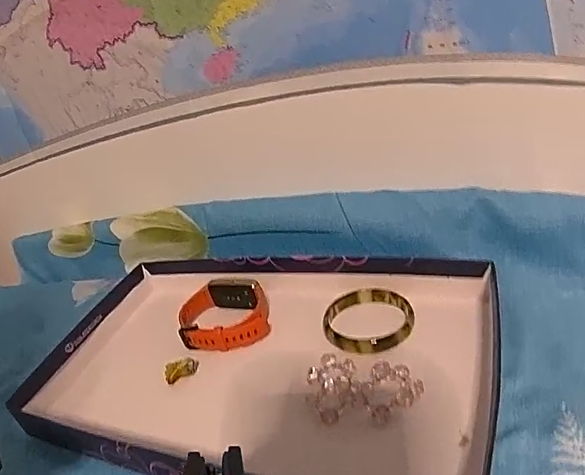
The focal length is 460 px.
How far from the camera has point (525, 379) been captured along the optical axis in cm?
23.4

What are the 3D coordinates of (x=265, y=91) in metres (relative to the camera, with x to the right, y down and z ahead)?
(-0.019, -0.130, 0.393)

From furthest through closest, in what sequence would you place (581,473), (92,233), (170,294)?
(92,233), (170,294), (581,473)

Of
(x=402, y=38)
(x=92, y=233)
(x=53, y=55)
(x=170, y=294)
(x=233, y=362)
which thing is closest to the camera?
(x=233, y=362)

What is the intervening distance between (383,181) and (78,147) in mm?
337

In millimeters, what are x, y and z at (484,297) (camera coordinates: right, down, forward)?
(135, 35, 301)

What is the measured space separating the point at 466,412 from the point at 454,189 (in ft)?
0.674

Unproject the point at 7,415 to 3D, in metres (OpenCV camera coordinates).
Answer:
(-0.222, 0.131, 0.289)

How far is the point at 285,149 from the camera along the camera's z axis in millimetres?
413

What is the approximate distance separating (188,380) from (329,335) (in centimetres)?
9.8

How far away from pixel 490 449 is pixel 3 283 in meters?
0.771

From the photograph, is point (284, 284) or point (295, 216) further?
point (295, 216)

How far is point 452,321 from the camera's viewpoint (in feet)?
0.957

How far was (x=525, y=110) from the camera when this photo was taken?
0.325m

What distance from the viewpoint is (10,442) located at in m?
0.260

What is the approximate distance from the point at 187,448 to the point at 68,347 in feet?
0.469

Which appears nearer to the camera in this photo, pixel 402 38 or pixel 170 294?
pixel 402 38

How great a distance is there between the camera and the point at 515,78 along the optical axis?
1.040 ft

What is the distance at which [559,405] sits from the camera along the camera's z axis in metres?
0.210

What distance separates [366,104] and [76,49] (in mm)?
295

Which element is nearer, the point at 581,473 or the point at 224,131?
the point at 581,473

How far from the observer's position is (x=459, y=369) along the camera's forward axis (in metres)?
0.251

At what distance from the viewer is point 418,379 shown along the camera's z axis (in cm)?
24.0
